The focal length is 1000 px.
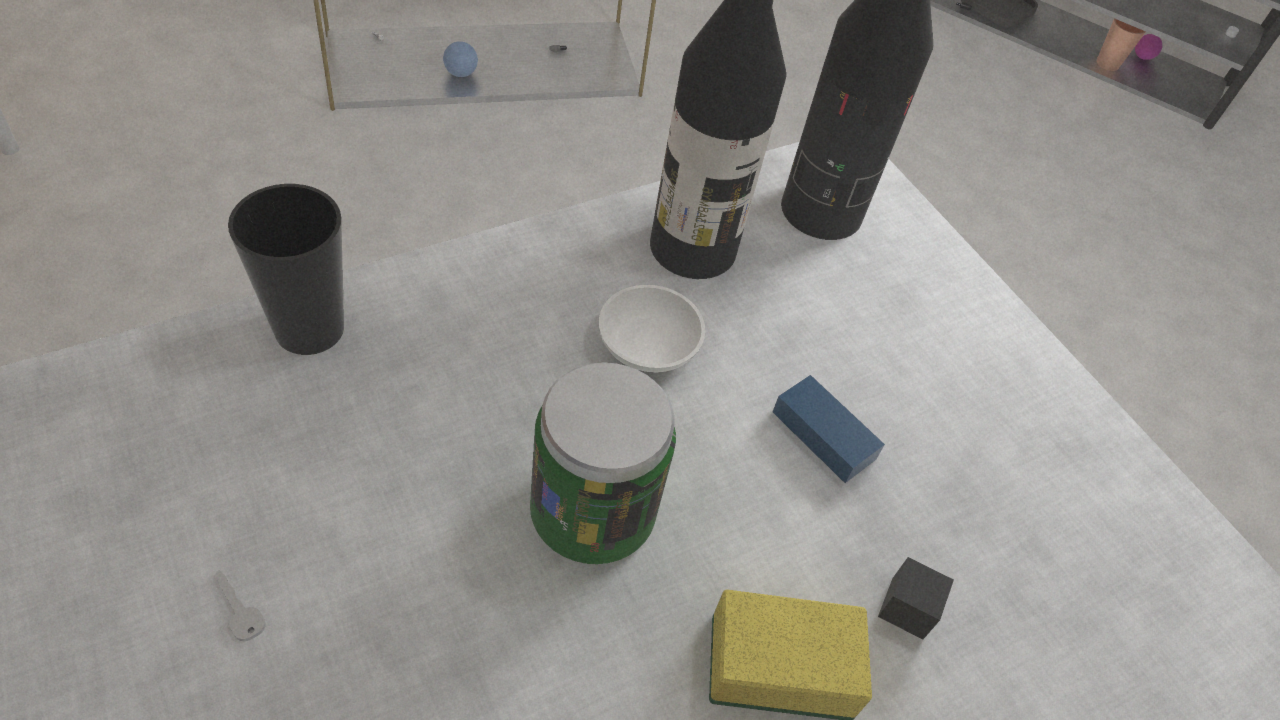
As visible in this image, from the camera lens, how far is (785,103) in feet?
6.785

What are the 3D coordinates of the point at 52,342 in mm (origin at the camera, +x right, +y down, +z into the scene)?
(-882, -26, 1503)

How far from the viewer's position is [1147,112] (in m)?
2.201

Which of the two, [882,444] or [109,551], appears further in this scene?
[882,444]

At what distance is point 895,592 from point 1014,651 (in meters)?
0.098

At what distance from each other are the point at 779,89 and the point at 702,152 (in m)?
0.072

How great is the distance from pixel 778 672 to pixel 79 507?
0.461m

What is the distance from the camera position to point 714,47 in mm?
687

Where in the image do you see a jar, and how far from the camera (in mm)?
[600, 462], 582 mm

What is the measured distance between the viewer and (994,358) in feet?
2.716

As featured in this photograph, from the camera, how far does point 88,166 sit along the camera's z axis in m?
1.730

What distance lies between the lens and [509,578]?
659 millimetres

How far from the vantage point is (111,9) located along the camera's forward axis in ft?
6.552

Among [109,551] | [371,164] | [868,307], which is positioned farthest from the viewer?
[371,164]

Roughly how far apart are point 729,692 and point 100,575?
15.70 inches

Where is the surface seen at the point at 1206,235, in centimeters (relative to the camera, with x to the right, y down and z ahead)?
(111.4, -24.5, 196.9)

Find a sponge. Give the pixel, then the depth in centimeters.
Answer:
[790,656], 60.7 centimeters

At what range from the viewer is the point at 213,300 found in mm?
1586

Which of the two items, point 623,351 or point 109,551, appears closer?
point 109,551
